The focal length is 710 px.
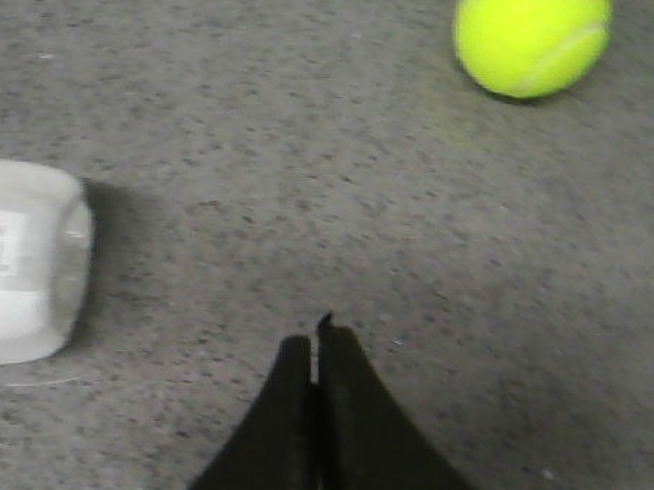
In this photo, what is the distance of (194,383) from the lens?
0.975ft

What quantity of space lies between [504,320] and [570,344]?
30 millimetres

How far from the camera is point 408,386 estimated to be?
30.8cm

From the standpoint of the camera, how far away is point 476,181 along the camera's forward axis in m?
0.34

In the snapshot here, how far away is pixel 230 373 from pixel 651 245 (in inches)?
8.04

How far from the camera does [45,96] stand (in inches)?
12.92

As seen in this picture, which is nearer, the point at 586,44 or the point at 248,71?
the point at 586,44

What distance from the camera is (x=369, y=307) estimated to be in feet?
1.04

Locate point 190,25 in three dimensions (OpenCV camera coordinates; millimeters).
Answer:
(-69, -110, 349)

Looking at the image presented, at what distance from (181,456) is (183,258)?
0.266 feet

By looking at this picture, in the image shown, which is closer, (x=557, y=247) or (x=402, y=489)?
(x=402, y=489)

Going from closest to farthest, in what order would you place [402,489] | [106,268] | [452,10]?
1. [402,489]
2. [106,268]
3. [452,10]

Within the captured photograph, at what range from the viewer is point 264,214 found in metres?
0.32

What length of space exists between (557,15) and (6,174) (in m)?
0.23

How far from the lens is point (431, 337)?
0.32 metres

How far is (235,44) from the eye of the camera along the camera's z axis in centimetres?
34.9

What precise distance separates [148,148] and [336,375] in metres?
0.25

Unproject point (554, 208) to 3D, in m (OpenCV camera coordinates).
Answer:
(0.108, -0.017, 0.342)

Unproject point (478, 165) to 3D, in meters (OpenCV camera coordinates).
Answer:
(0.073, -0.038, 0.344)

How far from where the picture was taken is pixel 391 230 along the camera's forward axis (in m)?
0.33

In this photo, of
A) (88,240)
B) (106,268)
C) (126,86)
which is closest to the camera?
(88,240)

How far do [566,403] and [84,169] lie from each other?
0.23 m

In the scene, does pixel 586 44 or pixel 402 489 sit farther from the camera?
pixel 586 44
